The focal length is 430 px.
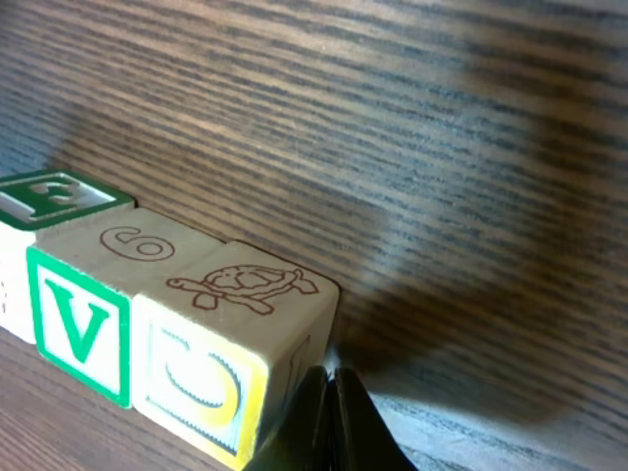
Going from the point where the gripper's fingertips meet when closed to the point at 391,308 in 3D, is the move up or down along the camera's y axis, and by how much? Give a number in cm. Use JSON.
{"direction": "up", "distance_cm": 1.9}

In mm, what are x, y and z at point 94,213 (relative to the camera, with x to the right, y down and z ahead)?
(-53, -5, 105)

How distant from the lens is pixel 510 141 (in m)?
0.071

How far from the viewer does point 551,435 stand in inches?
3.33

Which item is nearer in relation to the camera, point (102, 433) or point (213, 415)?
point (213, 415)

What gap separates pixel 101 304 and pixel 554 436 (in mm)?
96

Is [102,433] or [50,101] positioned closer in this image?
[50,101]

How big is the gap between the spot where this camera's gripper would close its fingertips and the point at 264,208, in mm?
43

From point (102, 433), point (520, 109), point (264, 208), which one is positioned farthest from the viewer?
point (102, 433)

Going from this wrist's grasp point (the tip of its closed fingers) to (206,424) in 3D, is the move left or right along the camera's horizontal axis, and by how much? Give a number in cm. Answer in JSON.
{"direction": "left", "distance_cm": 2.4}

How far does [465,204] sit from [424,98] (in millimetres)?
21

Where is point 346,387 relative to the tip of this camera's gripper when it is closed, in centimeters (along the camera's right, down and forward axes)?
(0.3, -0.6, -1.5)

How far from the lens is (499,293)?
0.080m

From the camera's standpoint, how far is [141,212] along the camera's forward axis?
111 mm

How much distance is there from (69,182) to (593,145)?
0.122 metres

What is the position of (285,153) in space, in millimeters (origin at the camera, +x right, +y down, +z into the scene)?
(-6, -18, 91)

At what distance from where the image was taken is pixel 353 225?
89mm

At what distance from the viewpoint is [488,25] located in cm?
6.8

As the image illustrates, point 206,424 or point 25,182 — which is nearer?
point 206,424

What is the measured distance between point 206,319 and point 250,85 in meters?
0.049

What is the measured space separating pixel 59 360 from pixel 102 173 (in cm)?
4.9

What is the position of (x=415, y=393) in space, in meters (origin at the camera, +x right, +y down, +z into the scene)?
(0.023, 0.036, 0.096)

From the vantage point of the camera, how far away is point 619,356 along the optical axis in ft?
0.244

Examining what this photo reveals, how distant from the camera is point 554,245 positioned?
73mm

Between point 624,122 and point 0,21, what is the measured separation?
0.488 feet

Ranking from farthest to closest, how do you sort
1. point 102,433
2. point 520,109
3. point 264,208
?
point 102,433 → point 264,208 → point 520,109

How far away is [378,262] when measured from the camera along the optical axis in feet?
0.293
